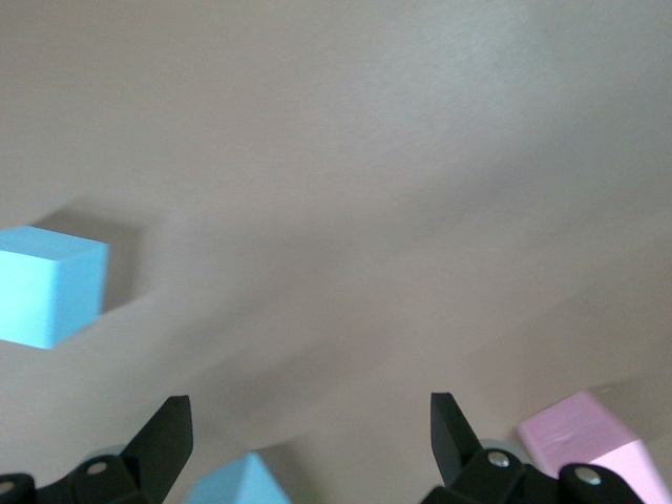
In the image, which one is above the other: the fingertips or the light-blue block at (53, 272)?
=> the light-blue block at (53, 272)
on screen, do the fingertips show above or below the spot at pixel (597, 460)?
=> above
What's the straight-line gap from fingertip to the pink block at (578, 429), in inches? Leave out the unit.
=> 9.6
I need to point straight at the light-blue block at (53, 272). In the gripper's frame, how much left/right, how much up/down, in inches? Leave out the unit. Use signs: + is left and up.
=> (6.4, 1.5)
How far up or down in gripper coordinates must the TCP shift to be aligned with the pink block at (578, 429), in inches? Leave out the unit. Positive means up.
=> -3.4
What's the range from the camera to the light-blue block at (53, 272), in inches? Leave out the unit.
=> 9.7
